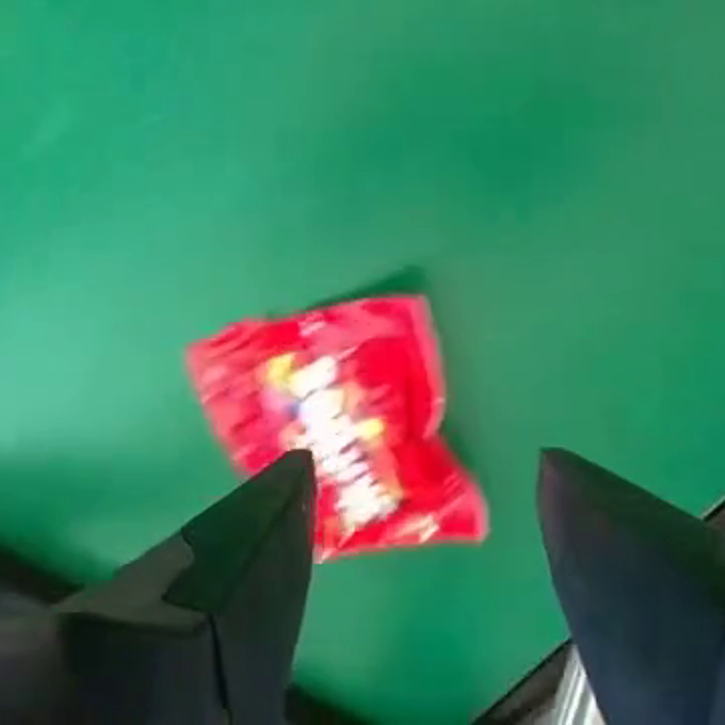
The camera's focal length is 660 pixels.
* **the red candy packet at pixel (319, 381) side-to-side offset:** left 1.0 inches
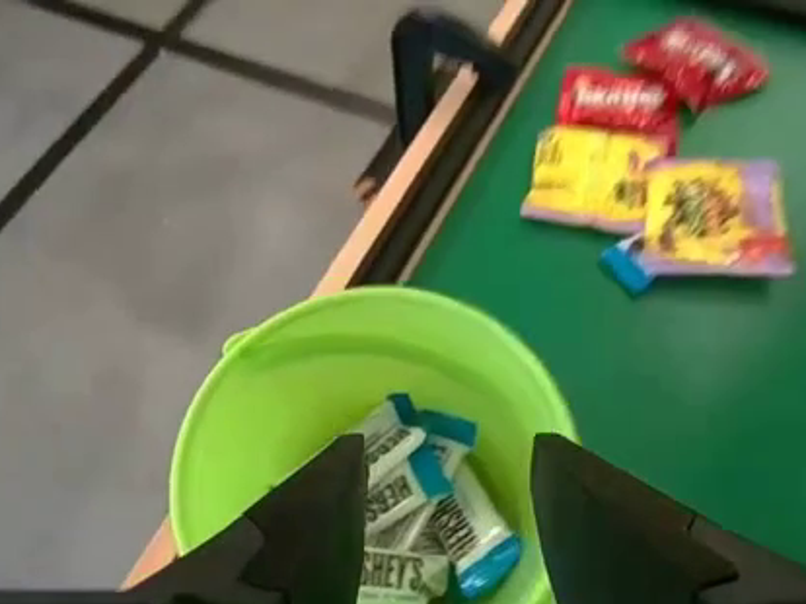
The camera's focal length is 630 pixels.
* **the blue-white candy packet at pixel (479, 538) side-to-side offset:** right 0.9 inches
